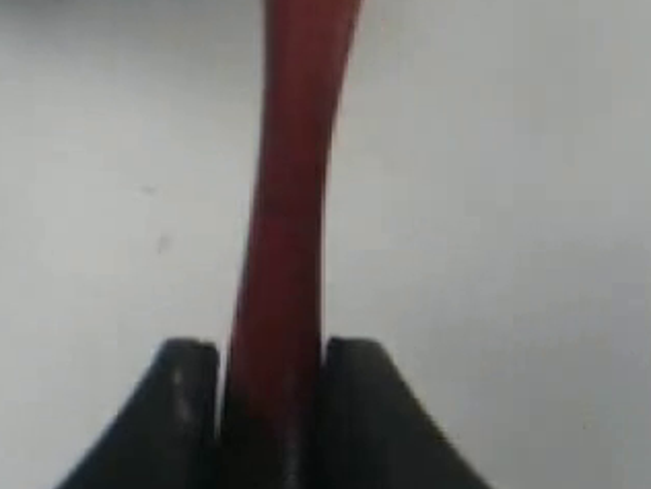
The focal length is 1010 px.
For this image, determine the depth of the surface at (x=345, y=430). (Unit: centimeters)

Its depth is about 9.8 centimeters.

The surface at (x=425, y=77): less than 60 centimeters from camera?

yep

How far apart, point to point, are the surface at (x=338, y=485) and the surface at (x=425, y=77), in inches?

I'd say 6.8 inches.

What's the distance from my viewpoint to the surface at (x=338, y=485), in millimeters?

The surface at (x=338, y=485) sits about 100 millimeters away.

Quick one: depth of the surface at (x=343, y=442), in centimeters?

Close to 9.8 centimeters.

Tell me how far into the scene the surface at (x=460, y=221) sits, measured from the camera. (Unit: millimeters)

The depth is 278 millimeters.

